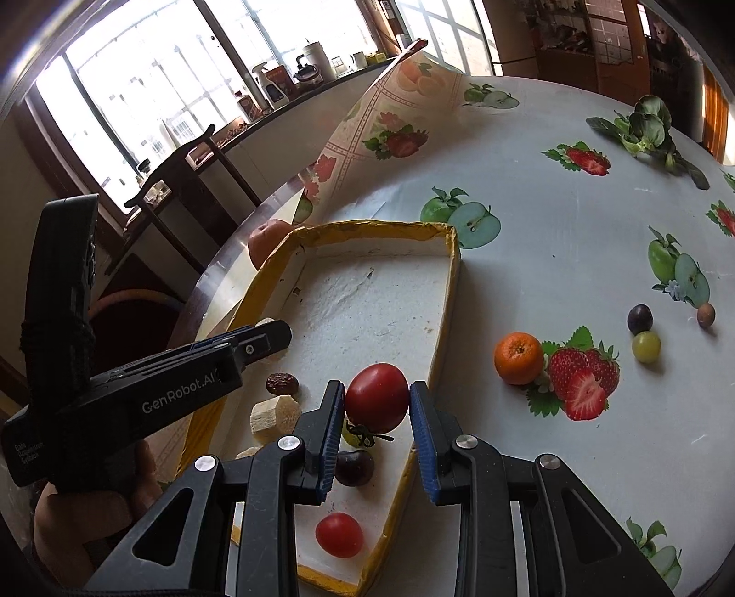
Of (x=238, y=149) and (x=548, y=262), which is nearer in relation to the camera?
(x=548, y=262)

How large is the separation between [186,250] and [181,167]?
1.082ft

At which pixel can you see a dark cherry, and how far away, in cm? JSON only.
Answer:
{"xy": [354, 467], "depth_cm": 16.2}

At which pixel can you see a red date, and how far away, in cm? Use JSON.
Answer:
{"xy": [281, 384], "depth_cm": 22.5}

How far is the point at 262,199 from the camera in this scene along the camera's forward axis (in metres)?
1.108

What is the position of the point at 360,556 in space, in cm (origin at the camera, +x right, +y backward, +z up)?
(-0.9, -14.0, -16.3)

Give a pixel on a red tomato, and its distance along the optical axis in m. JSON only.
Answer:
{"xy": [375, 388], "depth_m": 0.117}

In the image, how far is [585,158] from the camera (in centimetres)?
23.1

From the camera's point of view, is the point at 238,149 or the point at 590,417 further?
the point at 238,149

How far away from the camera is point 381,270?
280 mm

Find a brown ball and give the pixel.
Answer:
(705,315)

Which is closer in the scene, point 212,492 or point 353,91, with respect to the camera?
point 212,492

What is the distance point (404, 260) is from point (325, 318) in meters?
0.096

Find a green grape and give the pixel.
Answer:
(646, 347)

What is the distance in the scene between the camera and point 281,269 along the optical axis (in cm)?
29.4

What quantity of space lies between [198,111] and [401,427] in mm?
1439

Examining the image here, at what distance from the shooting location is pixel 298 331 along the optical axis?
10.78 inches

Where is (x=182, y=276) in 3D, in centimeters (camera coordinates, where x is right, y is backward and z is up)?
(-79.5, -96.7, 16.4)

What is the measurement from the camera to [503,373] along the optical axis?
17.1 centimetres

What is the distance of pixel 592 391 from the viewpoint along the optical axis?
5.96 inches

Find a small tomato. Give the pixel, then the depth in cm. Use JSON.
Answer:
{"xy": [339, 535], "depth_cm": 13.5}

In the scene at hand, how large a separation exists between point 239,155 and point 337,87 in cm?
58.6

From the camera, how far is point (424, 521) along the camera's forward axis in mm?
147
